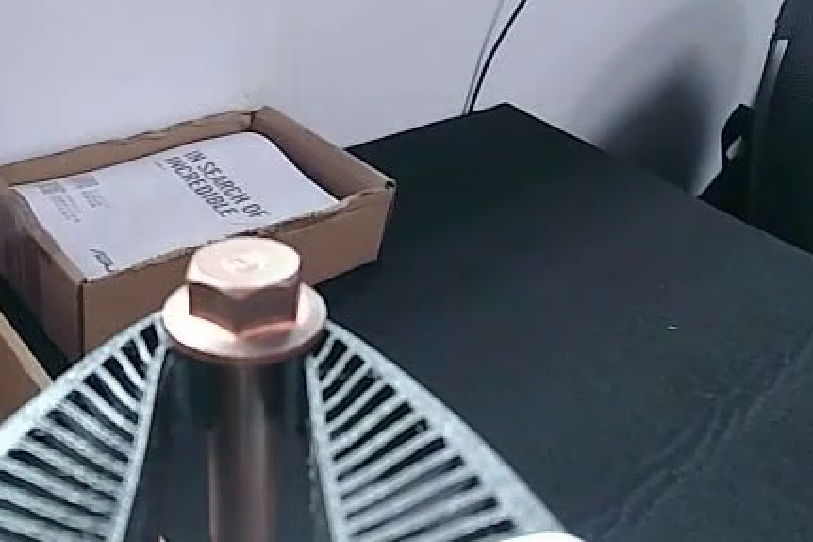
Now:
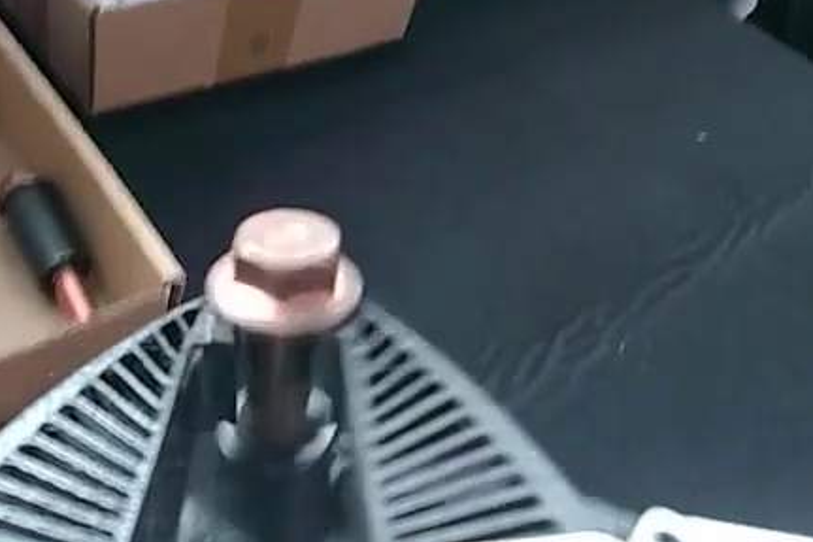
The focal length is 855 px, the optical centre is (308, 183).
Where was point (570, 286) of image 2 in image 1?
hidden
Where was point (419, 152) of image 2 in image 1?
hidden
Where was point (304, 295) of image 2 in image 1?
moved
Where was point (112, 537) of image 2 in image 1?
on the gripper
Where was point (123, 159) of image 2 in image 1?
hidden
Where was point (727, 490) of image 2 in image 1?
out of view
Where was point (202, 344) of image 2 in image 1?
on the gripper
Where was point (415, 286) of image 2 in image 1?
out of view
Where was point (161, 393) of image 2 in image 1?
on the gripper
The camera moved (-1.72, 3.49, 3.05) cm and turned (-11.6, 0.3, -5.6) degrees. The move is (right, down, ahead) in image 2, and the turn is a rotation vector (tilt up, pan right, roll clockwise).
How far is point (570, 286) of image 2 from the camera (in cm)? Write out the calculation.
Match in image 1: hidden, so can't triangulate
Depth: about 44.5 cm
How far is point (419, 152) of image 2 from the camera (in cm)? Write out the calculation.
Match in image 1: hidden, so can't triangulate
Depth: about 50.7 cm
